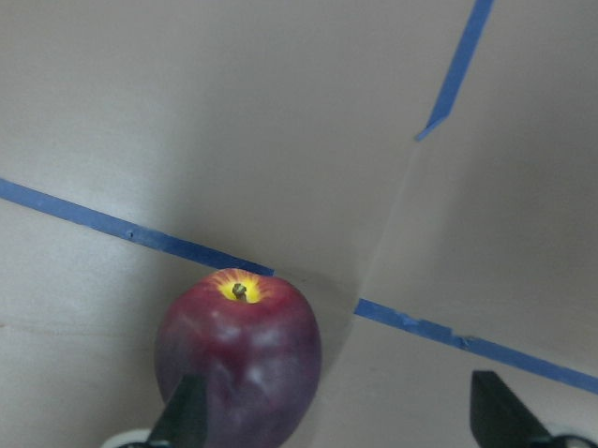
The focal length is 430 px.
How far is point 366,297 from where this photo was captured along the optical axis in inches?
9.85

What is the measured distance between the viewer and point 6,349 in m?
0.24

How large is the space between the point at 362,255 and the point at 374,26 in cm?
12.6

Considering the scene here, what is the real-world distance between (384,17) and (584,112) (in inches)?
5.00

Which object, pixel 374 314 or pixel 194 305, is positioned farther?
pixel 374 314

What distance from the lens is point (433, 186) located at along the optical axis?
0.25 metres

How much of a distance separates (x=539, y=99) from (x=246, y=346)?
20.9cm

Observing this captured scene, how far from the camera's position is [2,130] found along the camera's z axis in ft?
0.76

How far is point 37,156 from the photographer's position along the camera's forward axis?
9.16 inches

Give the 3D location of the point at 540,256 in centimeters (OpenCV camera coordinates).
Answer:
(14.1, 1.9, 25.4)

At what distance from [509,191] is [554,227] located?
35mm

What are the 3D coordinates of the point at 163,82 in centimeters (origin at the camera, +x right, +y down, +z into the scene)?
(-7.2, -7.5, 23.3)

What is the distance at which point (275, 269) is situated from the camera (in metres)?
0.25

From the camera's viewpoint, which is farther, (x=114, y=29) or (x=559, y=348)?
(x=559, y=348)

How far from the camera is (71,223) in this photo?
0.24 m

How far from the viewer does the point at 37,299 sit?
240 mm

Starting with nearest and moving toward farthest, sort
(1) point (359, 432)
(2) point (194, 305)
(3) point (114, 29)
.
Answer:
(2) point (194, 305)
(3) point (114, 29)
(1) point (359, 432)

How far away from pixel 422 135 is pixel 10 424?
28.5 centimetres

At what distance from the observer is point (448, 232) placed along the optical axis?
24.9 cm

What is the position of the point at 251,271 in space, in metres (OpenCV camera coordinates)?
(-0.027, 0.027, 0.245)

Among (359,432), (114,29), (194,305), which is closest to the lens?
(194,305)

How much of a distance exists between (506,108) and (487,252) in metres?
0.08

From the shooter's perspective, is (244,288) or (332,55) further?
(332,55)
